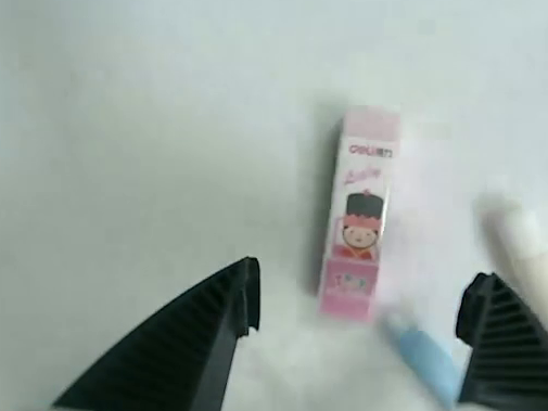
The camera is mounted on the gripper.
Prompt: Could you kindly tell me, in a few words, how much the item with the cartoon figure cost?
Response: Sorry, I can't tell from the photo.

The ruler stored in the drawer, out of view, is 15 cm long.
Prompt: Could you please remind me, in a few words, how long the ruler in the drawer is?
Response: It is 15 cm long.

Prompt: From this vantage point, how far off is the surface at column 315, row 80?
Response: 165 mm

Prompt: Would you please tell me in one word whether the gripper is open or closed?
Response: Open

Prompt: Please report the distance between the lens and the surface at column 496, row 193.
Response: 164 mm

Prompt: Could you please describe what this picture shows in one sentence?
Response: Two black gripper fingers are spread apart above a pale surface holding a slim pink and white item with a cartoon figure in a tall black hat, with a blurry blue object and a blurry whitish object nearby.

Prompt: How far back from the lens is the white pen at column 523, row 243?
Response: 161 mm

